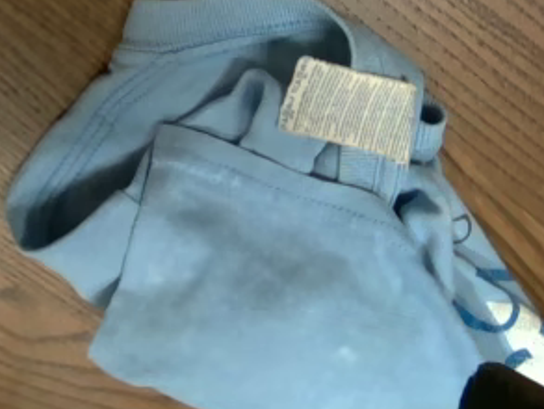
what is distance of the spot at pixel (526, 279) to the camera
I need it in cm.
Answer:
29.5 centimetres
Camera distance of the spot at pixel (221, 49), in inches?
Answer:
8.3 inches
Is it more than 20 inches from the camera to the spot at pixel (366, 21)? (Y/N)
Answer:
N
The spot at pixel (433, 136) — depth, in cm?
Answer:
23.1 centimetres
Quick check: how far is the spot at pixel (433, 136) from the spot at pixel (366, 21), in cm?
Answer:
4.9 centimetres
